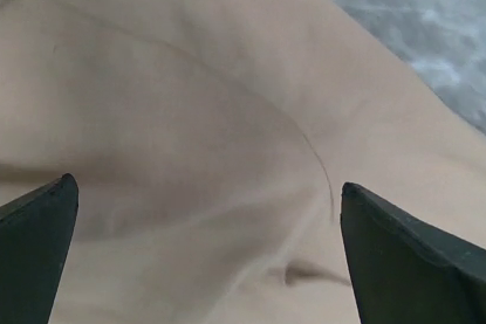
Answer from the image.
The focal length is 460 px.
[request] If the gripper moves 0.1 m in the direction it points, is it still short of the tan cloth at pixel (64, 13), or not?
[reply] no
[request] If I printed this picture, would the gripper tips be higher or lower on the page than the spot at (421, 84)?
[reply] lower
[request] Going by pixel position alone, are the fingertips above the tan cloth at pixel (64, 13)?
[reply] no
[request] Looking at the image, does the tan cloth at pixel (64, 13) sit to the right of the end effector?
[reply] no
